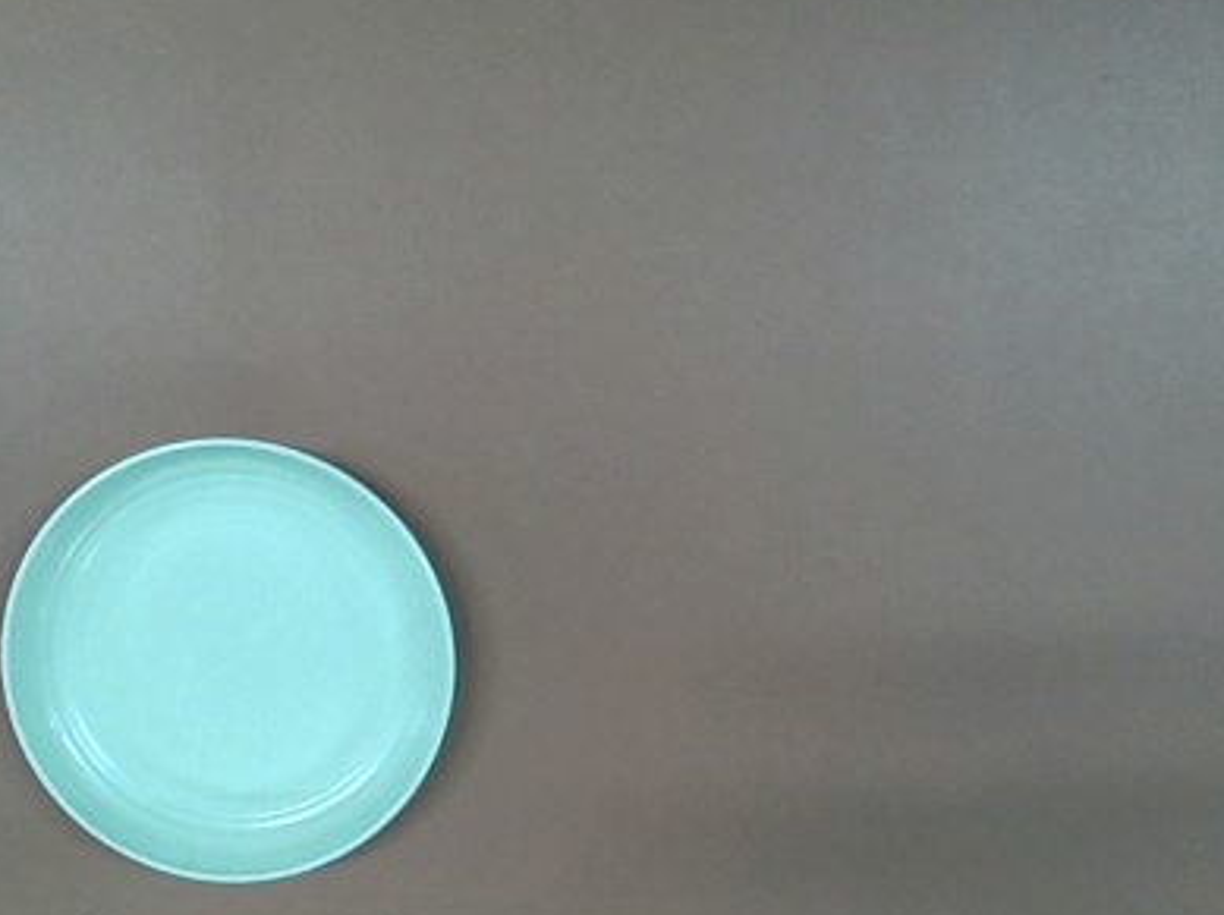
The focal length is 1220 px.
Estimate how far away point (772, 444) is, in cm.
53.6
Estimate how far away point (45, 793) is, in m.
0.571
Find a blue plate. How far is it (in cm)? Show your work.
Pixel: (228, 643)
Edge pixels: (1, 660), (454, 660)
Size in the image = 454 - 1 = 453 px
Actual size ≈ 19.9 cm
Distance from the camera = focal length · actual size / size in the image = 1220 · 19.9 / 453 = 53.6 cm
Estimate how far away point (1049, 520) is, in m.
0.538
